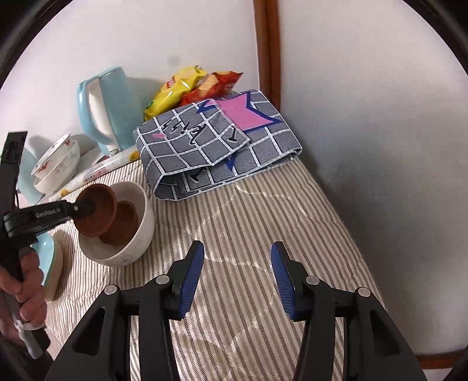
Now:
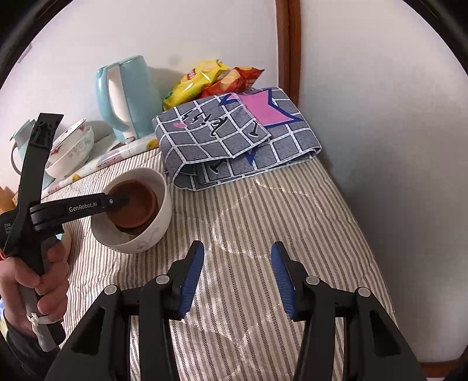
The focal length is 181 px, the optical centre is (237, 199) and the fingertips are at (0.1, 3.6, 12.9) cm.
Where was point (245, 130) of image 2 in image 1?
[224, 136]
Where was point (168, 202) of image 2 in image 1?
[149, 214]
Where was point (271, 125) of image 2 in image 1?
[250, 129]
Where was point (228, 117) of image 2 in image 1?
[207, 124]
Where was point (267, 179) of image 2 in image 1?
[248, 184]
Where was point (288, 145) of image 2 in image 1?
[268, 148]
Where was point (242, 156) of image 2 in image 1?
[221, 163]
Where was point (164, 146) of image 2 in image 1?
[144, 158]
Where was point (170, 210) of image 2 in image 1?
[153, 221]
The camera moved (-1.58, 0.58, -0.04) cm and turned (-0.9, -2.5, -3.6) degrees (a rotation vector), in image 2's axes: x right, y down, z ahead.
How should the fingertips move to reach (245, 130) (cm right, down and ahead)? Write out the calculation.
Match in image 1: (224, 136)
Lens distortion: small
With the camera's turn undone = (224, 136) rotated by (0.9, 2.5, 3.6) degrees = (236, 132)
Disparity in x = 236 - 245 = -9 px, too small to triangulate
Estimated depth ≈ 28.6 cm
Right of the camera ≈ 1.3 cm
Down from the camera ≈ -11.5 cm
Offset = (right, down, depth) - fingertips = (1.3, -11.5, 28.6) - (0.1, 3.6, 12.9) = (1.2, -15.1, 15.7) cm
Between the fingers? no
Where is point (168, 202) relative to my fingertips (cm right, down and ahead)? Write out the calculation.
Match in image 1: (149, 214)
Lens distortion: too large to triangulate
Estimated depth ≈ 19.9 cm
Right of the camera ≈ -8.1 cm
Down from the camera ≈ 0.3 cm
Offset = (right, down, depth) - fingertips = (-8.1, 0.3, 19.9) - (0.1, 3.6, 12.9) = (-8.2, -3.3, 7.0) cm
Between the fingers? no
